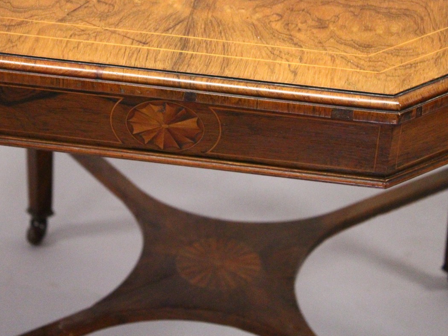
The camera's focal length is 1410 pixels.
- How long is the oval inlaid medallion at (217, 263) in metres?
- It measures roughly 0.11 meters.
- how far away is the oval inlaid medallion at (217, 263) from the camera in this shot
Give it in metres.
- It's roughly 1.84 meters from the lens.
